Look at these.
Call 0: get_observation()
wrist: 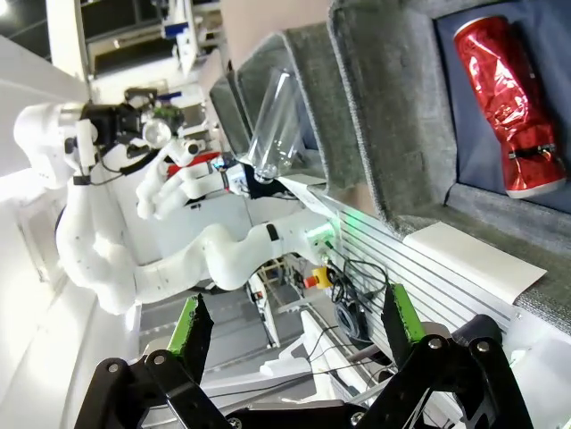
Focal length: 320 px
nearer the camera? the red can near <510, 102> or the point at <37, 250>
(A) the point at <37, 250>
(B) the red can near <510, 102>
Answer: B
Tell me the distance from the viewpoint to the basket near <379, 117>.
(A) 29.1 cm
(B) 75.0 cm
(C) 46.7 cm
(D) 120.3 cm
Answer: A
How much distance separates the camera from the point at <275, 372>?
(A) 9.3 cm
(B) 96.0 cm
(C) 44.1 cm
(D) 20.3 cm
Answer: B
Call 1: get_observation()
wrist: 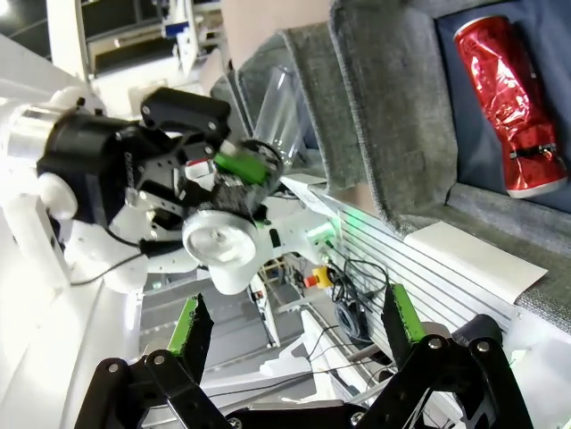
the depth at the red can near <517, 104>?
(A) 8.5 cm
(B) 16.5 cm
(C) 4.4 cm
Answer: B
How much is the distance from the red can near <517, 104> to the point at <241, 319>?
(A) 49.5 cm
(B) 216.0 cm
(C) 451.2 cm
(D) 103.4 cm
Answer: C
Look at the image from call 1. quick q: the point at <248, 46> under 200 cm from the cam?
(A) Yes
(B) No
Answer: A
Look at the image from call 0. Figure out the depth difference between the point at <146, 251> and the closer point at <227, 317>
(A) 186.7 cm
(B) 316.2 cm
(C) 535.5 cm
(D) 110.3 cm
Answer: D
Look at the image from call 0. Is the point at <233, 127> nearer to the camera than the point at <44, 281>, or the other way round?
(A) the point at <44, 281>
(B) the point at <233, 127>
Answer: B
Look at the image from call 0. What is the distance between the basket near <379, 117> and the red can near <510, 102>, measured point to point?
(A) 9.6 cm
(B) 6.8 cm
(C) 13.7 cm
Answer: C
